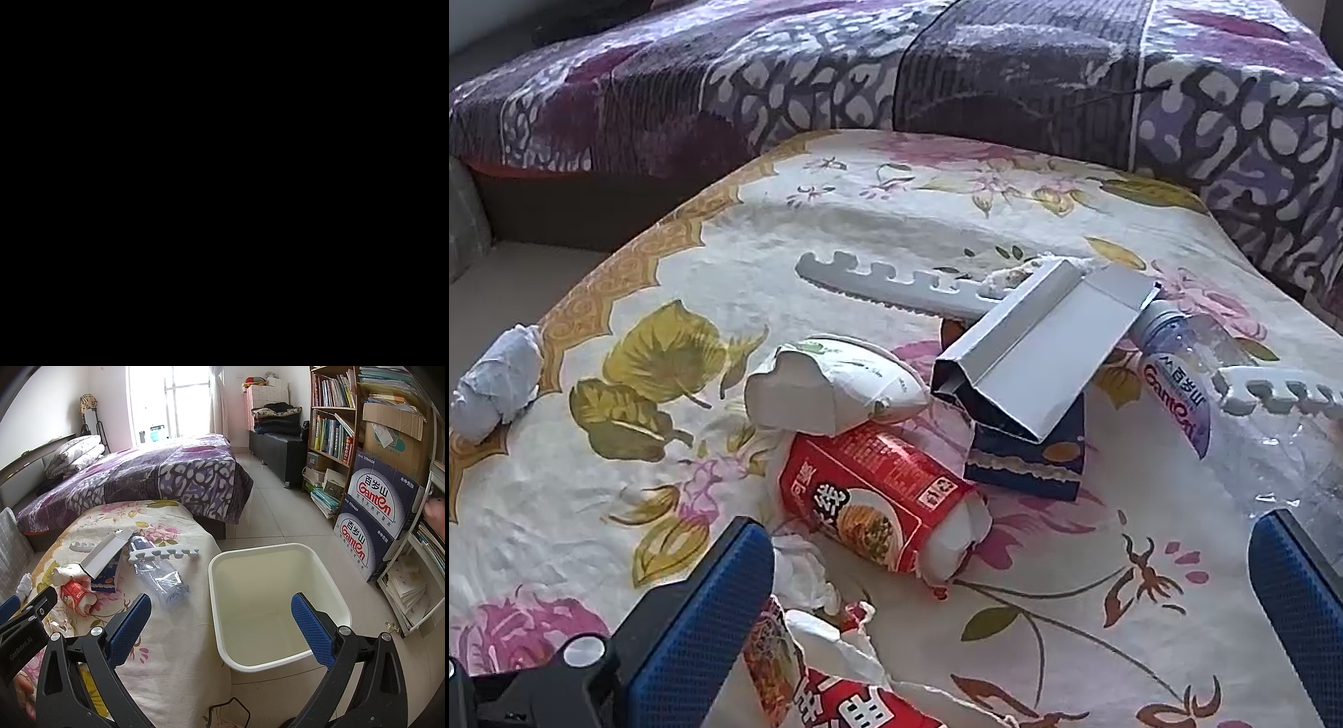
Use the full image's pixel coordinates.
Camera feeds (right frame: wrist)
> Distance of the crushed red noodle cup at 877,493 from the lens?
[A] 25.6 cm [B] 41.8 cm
[A]
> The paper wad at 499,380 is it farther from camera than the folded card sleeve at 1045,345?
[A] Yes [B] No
[A]
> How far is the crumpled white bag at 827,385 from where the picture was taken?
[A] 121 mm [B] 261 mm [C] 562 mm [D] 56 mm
[B]
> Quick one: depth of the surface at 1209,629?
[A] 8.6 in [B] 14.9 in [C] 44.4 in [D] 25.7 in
[A]
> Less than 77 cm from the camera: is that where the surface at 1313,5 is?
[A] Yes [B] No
[B]
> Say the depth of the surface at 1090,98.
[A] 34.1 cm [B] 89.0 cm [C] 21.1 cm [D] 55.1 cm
[D]
